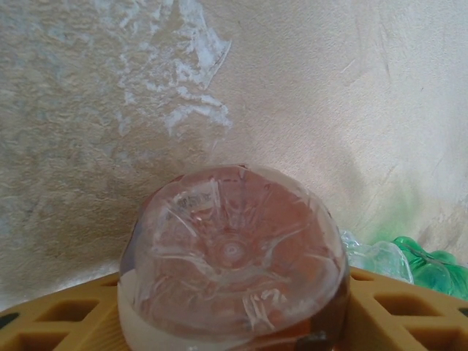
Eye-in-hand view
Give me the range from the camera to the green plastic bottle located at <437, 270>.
about 7.1in
